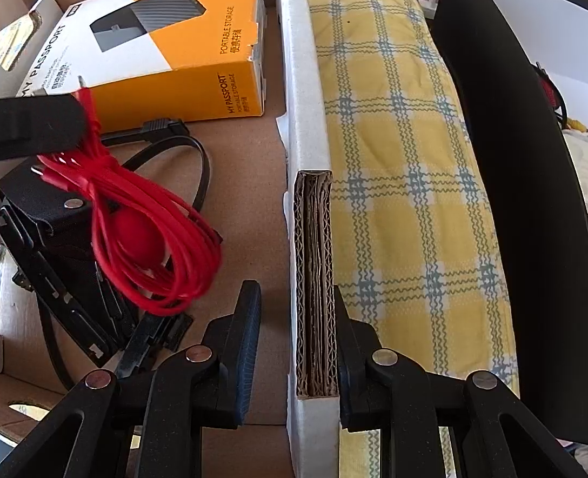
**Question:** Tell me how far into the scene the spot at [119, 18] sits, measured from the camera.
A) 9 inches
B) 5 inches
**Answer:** B) 5 inches

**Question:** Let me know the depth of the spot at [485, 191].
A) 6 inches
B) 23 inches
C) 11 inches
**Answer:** A) 6 inches

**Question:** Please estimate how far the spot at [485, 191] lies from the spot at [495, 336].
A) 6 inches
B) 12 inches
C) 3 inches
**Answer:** C) 3 inches

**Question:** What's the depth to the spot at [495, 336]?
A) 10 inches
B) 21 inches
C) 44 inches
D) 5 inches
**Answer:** D) 5 inches

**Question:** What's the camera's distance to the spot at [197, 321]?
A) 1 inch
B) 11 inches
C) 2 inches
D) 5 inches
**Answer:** D) 5 inches

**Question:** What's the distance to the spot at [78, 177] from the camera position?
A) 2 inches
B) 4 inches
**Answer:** B) 4 inches

